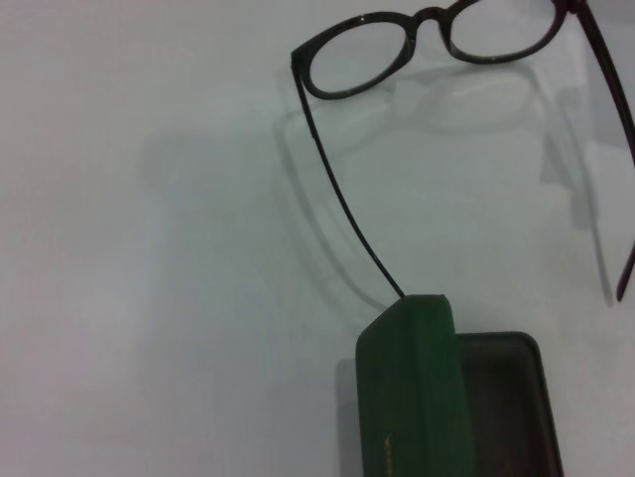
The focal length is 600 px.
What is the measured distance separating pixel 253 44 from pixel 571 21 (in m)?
0.18

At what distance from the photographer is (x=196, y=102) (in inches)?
13.62

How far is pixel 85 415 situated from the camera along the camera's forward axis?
28.4 cm

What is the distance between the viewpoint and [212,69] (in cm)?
35.4

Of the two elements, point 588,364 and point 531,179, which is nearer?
point 588,364

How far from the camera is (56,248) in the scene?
0.32 meters

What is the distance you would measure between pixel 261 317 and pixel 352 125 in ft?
0.38

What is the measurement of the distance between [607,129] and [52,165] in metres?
0.30

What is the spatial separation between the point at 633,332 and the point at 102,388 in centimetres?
24.6

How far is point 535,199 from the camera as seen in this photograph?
0.30m

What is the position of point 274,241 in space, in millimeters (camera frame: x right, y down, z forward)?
(-19, 0, 309)

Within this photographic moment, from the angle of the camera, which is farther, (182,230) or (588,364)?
(182,230)

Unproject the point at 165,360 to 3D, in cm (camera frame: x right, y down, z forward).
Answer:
(-7.0, 5.7, 29.1)

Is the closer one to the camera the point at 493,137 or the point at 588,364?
the point at 588,364

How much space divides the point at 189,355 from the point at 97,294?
5.9 centimetres

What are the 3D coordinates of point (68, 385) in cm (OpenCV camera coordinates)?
(-11.5, 6.9, 29.1)

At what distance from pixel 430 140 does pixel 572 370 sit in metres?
0.13

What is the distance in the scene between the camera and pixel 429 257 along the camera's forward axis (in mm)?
298

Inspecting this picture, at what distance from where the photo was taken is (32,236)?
323 millimetres

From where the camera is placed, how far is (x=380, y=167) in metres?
0.32

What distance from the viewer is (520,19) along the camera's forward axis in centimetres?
34.6
